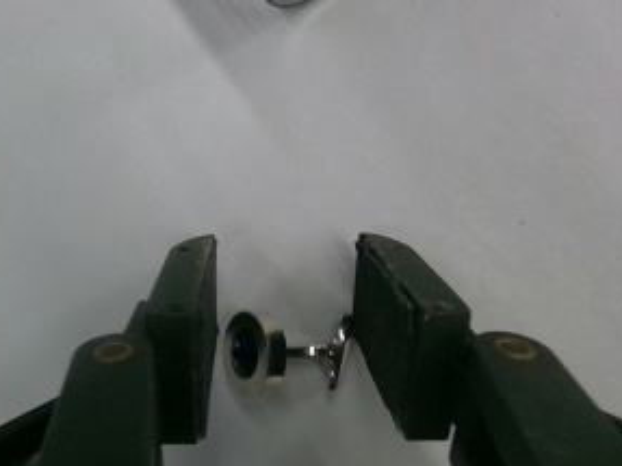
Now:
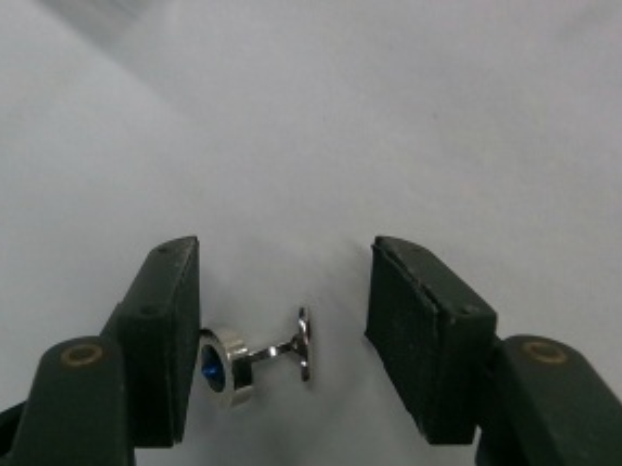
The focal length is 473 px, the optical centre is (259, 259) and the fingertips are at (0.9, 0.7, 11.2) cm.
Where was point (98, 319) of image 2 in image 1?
[113, 320]
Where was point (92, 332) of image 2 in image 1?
[114, 331]
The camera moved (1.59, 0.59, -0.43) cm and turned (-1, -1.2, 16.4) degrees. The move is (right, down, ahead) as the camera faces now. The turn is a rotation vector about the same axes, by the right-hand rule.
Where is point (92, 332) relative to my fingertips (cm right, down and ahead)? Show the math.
In image 1: (114, 331)
Lens distortion: small
With the camera's turn undone = (114, 331) rotated by (1, 1.2, -16.4) degrees = (150, 359)
Shift in x = 150 − 92 = 58 px
Pixels from centre = 150 − 259 = -109 px
Depth = (focal length × move right − pixels from centre × move ahead) / shift = (473 × 1.59 − (-109) × (-0.43)) / 58 = (752.07 − 46.87) / 58 = 705.2 / 58 = 12.2 cm
Right of the camera = (x − centre x) × depth / focal length = (92 − 259) × 12.2 / 473 = -4.3 cm
Down from the camera = (y − centre y) × depth / focal length = (332 − 259) × 12.2 / 473 = 1.9 cm
Offset = (right, down, depth) − fingertips = (-4.3, 1.9, 12.2) − (0.9, 0.7, 11.2) = (-5.2, 1.2, 1.0) cm
Between the fingers? no
